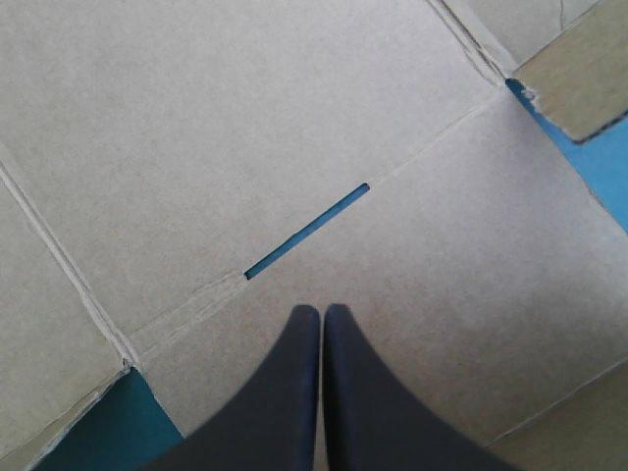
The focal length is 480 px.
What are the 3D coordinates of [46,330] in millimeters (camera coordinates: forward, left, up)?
(204, 111, -49)

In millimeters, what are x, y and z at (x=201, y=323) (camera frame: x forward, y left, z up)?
(194, 45, -44)

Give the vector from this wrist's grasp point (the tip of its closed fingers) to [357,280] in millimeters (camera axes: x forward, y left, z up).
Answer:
(62, -16, 6)

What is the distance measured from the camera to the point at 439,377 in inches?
7.12

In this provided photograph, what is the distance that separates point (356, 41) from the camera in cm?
18.3

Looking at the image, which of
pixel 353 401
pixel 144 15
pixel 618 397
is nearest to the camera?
pixel 353 401

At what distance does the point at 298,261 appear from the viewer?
7.40 inches

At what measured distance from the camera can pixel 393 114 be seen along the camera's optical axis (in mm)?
182

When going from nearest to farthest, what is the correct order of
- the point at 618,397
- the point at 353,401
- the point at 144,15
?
the point at 353,401, the point at 618,397, the point at 144,15

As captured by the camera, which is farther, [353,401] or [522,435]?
[522,435]

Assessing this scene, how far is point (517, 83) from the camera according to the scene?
6.84 inches

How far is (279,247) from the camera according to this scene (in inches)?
7.45

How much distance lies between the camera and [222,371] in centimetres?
19.3

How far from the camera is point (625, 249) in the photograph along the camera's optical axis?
17.1cm

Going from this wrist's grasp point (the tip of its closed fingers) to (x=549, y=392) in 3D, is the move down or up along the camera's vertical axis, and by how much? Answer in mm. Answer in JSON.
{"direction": "down", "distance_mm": 32}

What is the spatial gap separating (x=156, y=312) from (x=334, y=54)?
124mm

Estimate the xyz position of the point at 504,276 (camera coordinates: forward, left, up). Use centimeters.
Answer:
(17.7, -6.9, -2.3)

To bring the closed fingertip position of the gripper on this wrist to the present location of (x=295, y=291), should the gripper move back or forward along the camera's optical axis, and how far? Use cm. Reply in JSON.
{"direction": "forward", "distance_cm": 6.6}

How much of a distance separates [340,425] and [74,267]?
0.167m

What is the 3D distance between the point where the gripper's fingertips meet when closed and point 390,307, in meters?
0.067

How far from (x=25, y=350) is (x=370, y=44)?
0.189 m

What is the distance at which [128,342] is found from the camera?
0.199 metres

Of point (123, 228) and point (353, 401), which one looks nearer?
point (353, 401)

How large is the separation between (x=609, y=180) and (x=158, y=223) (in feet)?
0.555

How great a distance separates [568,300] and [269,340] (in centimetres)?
11.1

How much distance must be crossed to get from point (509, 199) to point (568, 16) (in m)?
0.067
